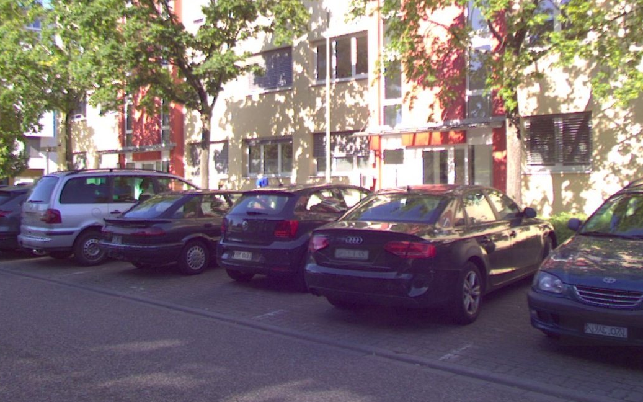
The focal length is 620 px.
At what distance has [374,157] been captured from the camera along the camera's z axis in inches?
807

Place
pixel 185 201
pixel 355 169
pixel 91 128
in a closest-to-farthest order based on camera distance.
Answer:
1. pixel 185 201
2. pixel 355 169
3. pixel 91 128

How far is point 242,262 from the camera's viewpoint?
8.52m

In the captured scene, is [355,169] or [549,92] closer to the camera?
[549,92]

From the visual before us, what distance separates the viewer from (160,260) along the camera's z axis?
965cm

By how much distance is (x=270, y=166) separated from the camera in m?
25.2

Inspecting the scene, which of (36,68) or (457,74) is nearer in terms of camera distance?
(457,74)

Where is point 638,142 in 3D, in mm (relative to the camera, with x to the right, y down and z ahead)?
(8049, -1427, 15541)

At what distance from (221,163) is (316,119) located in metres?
6.03

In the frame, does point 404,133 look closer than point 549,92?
No

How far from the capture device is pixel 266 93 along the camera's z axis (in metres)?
25.0

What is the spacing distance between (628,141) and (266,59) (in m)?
14.2

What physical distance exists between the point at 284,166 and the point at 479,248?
60.8 feet

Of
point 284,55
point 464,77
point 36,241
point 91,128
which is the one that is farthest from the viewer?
point 91,128

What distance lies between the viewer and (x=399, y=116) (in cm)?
2140

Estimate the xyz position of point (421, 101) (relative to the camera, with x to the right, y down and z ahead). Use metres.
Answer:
(3.15, -3.02, 19.15)

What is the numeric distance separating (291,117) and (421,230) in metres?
18.2

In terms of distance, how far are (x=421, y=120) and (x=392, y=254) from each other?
45.0ft

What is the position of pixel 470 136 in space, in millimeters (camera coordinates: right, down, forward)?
(4461, -1862, 18346)

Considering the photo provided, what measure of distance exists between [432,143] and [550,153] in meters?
3.53

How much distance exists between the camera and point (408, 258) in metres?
5.99

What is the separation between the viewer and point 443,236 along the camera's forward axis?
6.10m

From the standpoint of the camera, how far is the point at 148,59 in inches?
725
